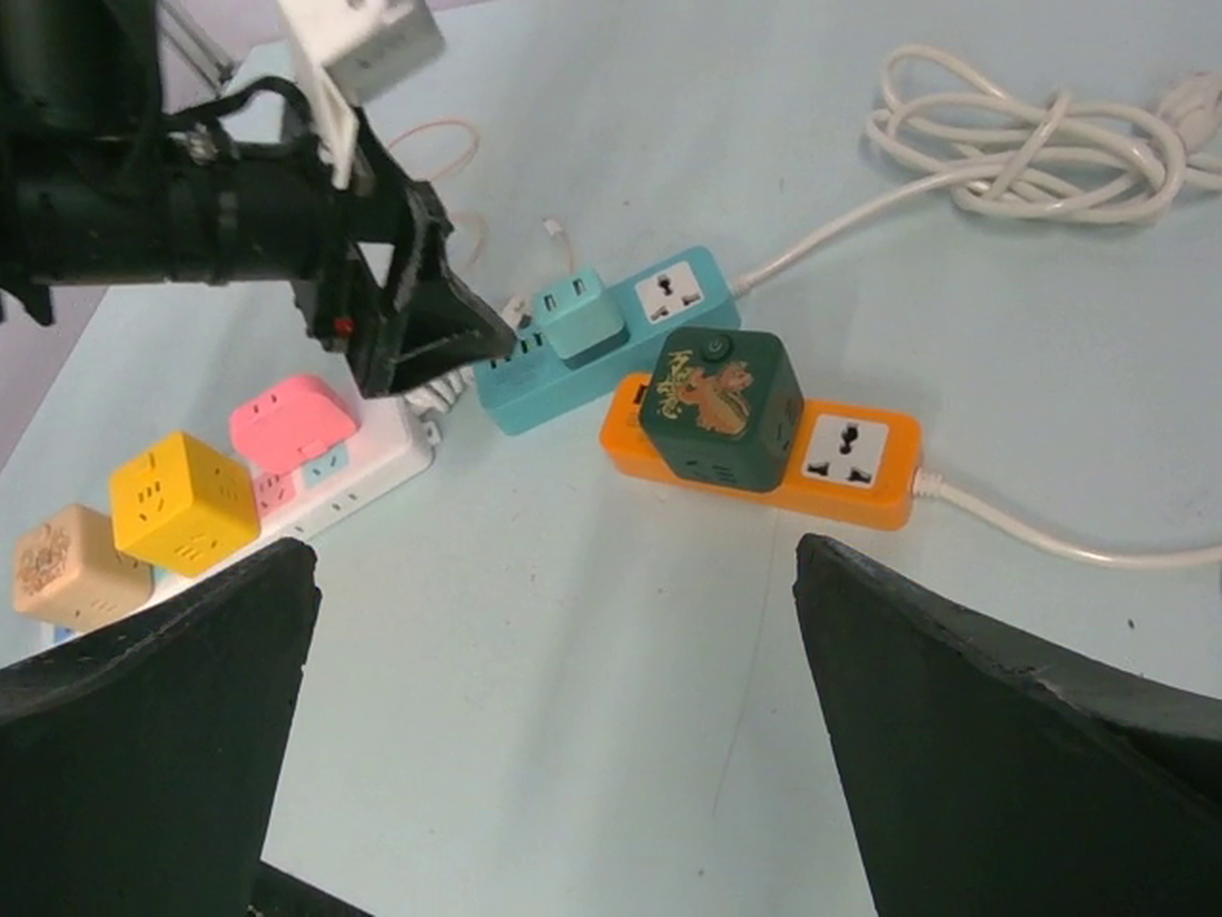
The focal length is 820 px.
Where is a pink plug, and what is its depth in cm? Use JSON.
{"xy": [294, 421], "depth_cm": 49.1}
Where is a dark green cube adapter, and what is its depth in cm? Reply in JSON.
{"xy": [720, 409], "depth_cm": 35.5}
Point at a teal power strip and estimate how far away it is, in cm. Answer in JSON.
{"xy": [535, 383], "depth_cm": 48.5}
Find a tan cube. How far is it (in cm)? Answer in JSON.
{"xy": [81, 583], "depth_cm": 48.5}
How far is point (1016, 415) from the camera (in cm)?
39.6
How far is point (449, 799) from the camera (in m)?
0.423
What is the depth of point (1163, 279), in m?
0.397
